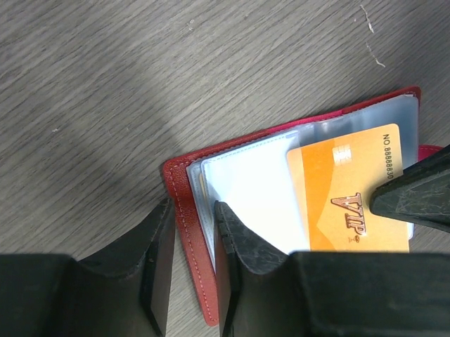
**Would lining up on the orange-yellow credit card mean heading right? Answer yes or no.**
Yes.

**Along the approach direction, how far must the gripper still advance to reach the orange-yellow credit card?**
0.9in.

